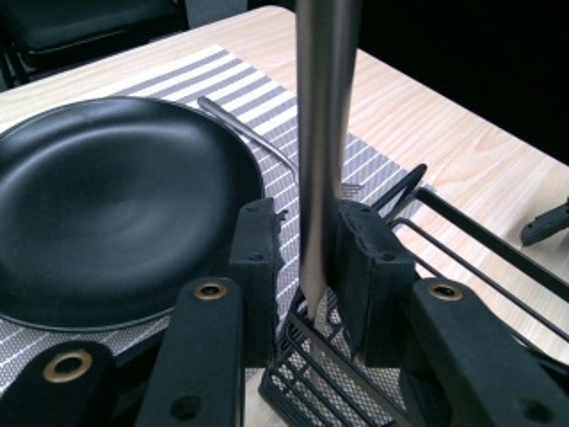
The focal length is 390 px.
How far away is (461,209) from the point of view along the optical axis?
0.336 metres

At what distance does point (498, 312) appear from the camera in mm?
278

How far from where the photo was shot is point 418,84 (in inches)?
17.78

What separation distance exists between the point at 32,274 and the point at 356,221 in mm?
229

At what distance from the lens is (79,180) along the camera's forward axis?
288 millimetres

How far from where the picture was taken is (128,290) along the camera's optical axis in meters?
0.238

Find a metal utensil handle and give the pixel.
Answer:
(320,134)

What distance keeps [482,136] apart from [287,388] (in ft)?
1.084

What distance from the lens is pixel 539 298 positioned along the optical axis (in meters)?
0.292

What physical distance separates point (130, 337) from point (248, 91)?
270mm

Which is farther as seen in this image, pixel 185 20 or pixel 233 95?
pixel 185 20

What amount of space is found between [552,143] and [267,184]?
2.918 feet

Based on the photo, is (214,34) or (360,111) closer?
(360,111)

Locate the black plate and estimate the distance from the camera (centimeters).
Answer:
[93, 203], 27.8 centimeters

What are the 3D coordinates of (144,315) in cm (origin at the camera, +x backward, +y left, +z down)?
(-21.5, 7.9, 5.8)

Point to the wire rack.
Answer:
[486,249]

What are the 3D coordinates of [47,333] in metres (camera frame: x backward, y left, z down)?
(-0.226, 0.142, 0.072)

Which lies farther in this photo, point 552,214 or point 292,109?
point 292,109

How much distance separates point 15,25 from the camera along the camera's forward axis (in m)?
0.801

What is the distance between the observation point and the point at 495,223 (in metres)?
0.330
